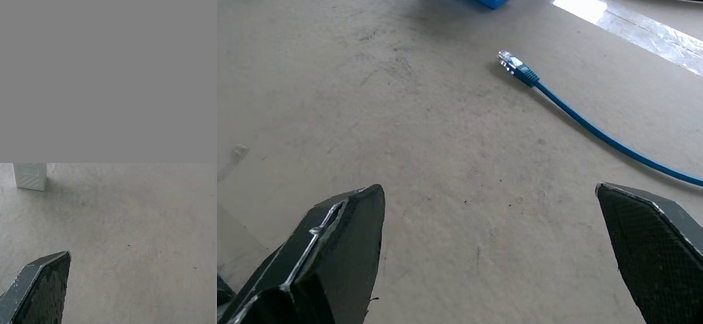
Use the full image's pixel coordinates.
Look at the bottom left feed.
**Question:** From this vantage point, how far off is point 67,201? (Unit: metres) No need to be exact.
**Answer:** About 0.18 m.

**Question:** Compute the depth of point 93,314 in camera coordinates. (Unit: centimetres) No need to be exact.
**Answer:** About 14 cm.

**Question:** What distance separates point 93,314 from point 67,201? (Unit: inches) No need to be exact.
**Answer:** About 3 in.

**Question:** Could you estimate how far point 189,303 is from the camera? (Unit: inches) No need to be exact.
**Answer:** About 6 in.

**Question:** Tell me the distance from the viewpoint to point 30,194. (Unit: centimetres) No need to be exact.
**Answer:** About 17 cm.

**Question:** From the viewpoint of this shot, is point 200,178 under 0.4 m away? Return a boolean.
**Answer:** True

